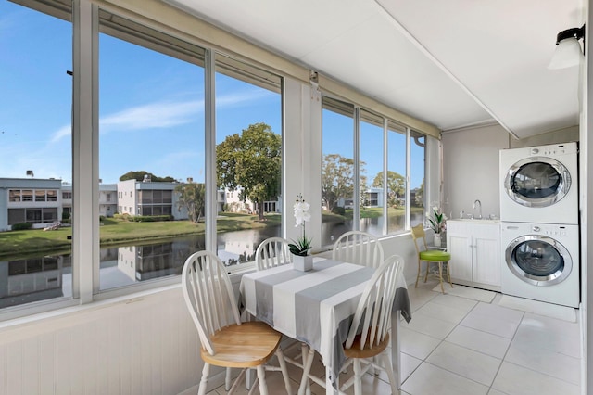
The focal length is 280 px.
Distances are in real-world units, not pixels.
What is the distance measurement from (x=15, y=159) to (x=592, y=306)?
248cm

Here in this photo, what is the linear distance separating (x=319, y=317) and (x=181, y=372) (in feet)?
3.51

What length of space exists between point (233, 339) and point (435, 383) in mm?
1443

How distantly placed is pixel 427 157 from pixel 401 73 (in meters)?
2.32

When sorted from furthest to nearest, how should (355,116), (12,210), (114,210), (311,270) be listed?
(355,116)
(311,270)
(114,210)
(12,210)

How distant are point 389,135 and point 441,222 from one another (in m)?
1.59

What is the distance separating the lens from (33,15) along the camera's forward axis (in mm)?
1464

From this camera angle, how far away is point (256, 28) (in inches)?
79.8

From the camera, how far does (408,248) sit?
3.97 meters

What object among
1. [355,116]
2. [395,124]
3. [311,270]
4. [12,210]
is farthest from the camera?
[395,124]

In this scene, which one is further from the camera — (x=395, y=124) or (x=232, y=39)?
(x=395, y=124)

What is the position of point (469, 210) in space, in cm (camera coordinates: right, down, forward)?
(281, 22, 448)

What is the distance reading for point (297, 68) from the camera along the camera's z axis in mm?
2512

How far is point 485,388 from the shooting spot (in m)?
1.86

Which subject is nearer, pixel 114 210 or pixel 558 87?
pixel 114 210

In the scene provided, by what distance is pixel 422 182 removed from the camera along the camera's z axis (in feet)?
15.0

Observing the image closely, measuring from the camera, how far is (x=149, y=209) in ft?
6.09

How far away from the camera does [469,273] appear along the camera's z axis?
3766 millimetres

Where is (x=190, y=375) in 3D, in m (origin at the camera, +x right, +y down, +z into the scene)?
(-0.70, 1.18, 1.82)

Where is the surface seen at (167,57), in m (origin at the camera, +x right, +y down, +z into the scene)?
(-0.90, -0.98, 1.92)

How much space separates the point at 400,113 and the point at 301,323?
3.27 m

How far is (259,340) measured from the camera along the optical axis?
1.60m

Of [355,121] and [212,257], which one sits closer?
[212,257]
